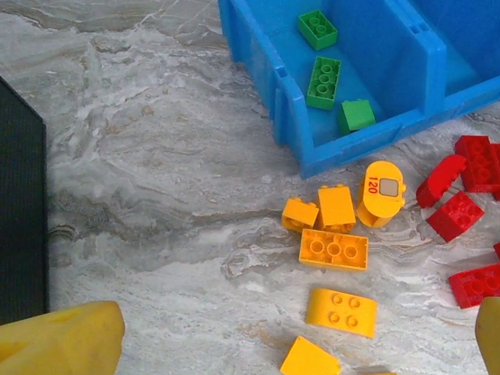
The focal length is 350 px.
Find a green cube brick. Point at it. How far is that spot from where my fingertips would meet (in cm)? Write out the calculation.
Where the fingertips would meet: pixel (297, 319), depth: about 9.3 cm
Green cube brick: pixel (355, 115), depth: about 38.6 cm
Forward = object depth - fingertip depth = 38.6 - 9.3 = 29.3 cm
Right of the fingertips: about 6.7 cm
Down from the fingertips: about -11.2 cm
Total distance = sqrt(forward^2 + right^2 + down^2) = sqrt(29.3^2 + 6.7^2 + (-11.2)^2) = 32.1 cm
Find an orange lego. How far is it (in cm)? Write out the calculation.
Location: (339, 311)
Opposite edges: (309, 304), (375, 319)
Span in the image = sqrt((375 - 309)^2 + (319 - 304)^2) = 68 px
Actual span: about 6.0 cm
Distance = focal length * actual span / span in the image = 350 * 6.0 / 68 = 30.9 cm
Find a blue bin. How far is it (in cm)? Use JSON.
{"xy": [435, 43], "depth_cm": 33.2}
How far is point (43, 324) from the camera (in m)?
0.08
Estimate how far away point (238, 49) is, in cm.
42.4
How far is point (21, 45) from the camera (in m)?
0.45
